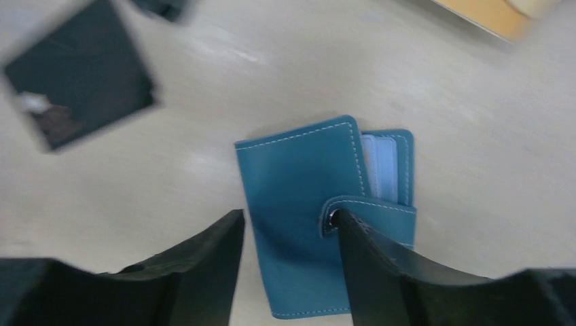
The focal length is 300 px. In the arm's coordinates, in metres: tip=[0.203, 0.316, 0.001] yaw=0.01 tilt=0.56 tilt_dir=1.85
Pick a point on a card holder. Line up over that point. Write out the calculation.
Card holder: pixel (299, 183)
Where the gripper would land: (289, 219)
Gap right in the image ≈ 0.005 m
Gap up in the image ≈ 0.021 m
Image right, in the arm's axes = (cos(yaw), sin(yaw)) = (cos(0.01), sin(0.01)) = (1.000, 0.010)
Image up, in the arm's axes = (-sin(yaw), cos(yaw)) = (-0.010, 1.000)
Move = gap right * image right + gap up * image up = 0.005 * (1.000, 0.010) + 0.021 * (-0.010, 1.000) = (0.005, 0.021) m
Target = tip + move = (0.203, 0.316) + (0.005, 0.021) = (0.208, 0.337) m
Distance to move = sqrt(0.005^2 + 0.021^2) = 0.022 m
Lined up before the move (within 0.02 m)? 0.022 >= 0.02, so no
